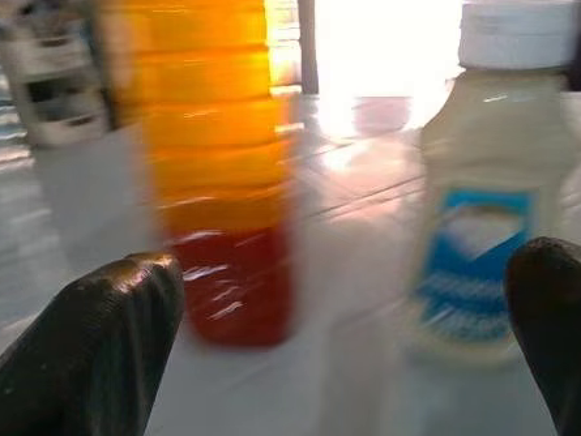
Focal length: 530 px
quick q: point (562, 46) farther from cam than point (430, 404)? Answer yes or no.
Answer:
no
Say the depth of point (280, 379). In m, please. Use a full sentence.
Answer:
Point (280, 379) is at a depth of 0.22m.
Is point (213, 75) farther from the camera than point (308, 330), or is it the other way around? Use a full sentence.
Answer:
Ranking point (213, 75) and point (308, 330) by depth, the farther comes out as point (308, 330).
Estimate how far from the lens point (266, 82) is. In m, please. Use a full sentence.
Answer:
Point (266, 82) lies at roughly 0.19m from the camera.
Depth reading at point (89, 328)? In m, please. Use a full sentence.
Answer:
From where the picture was taken, point (89, 328) is about 0.07m away.
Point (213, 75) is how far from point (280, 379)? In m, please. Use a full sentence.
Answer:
Between point (280, 379) and point (213, 75), the distance is 0.13m.
